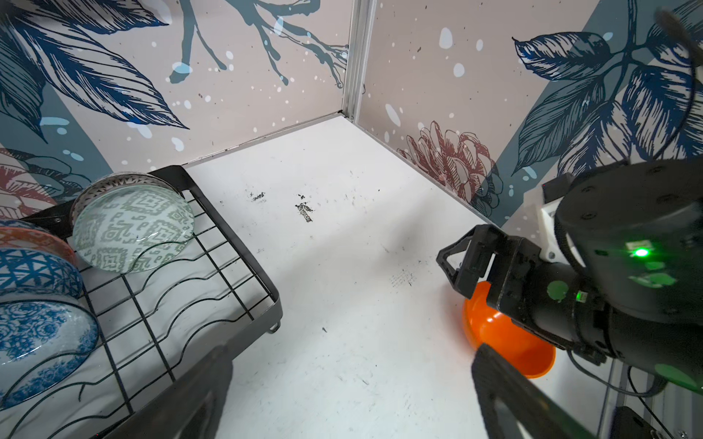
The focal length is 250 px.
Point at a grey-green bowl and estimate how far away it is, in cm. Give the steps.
Location: (133, 228)
Edge pixels: (129, 186), (138, 271)
Span in the image = sqrt((138 - 129)^2 + (271 - 186)^2) = 85 px
Physical span: about 10.8 cm
Distance = focal length * physical span / span in the image = 250 * 10.8 / 85 = 31.8 cm
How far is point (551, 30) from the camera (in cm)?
37.3
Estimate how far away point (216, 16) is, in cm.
42.8
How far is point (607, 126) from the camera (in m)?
0.38
